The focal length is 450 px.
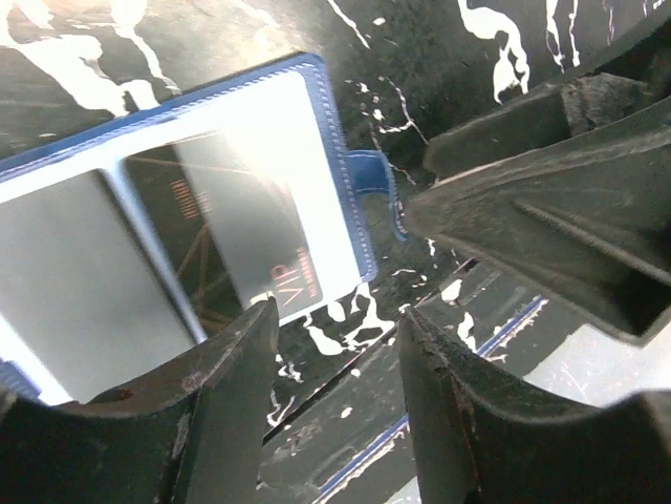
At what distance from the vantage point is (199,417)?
71mm

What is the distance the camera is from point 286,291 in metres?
0.20

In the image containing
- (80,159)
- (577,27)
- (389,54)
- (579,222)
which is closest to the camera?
(579,222)

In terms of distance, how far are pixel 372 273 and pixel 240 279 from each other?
0.06 metres

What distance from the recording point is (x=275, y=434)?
24.9cm

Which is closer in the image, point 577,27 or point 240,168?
point 240,168

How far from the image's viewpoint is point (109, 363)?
18.9 cm

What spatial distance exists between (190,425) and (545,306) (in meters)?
0.29

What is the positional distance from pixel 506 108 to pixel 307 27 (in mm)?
79

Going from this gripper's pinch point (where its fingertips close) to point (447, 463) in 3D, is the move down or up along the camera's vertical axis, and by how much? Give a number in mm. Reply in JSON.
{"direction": "down", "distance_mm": 19}

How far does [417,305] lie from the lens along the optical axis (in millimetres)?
253

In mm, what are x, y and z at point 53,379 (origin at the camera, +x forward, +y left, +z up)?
(183, 114, -52)

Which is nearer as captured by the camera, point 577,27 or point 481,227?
point 481,227

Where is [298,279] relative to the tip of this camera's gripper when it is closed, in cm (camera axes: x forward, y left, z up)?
(4.9, 1.6, 0.7)

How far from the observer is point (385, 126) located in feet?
0.65

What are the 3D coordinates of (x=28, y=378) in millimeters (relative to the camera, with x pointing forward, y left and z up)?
(179, 121, -50)

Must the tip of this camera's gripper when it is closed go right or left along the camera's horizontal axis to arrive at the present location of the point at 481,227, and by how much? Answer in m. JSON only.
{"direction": "right", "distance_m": 0.047}

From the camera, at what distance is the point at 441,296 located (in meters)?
0.26

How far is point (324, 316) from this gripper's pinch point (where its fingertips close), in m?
0.08

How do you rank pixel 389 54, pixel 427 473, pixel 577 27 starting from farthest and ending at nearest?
pixel 577 27, pixel 389 54, pixel 427 473

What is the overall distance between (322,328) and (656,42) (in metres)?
0.17

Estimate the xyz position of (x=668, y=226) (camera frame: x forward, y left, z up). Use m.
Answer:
(0.122, -0.091, 0.007)

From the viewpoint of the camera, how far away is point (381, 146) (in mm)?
202

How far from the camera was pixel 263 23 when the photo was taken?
163 mm

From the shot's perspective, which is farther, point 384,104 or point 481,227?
point 384,104

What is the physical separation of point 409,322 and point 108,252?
0.12 m

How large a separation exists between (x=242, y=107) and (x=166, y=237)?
2.22 inches
